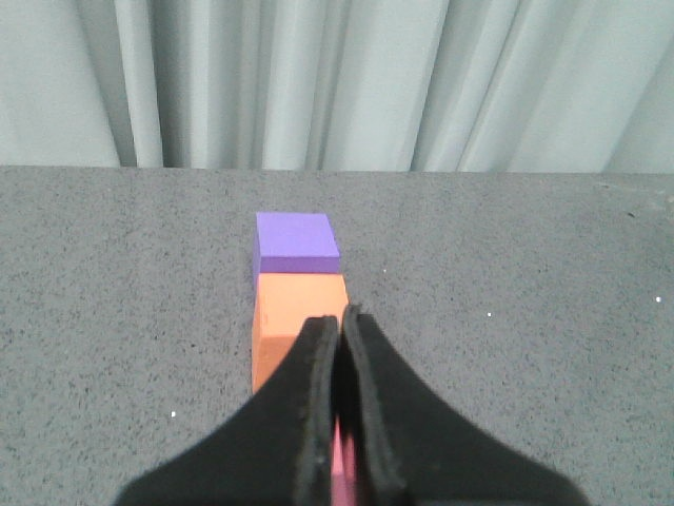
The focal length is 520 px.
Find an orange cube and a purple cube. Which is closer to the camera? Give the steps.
Orange cube: pixel (289, 297), depth ~ 34.9 cm
Purple cube: pixel (293, 241), depth ~ 40.2 cm
Depths: 34.9 < 40.2
Closer to the camera: orange cube
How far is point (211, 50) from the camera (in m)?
0.54
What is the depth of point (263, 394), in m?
0.08
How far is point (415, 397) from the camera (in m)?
0.08
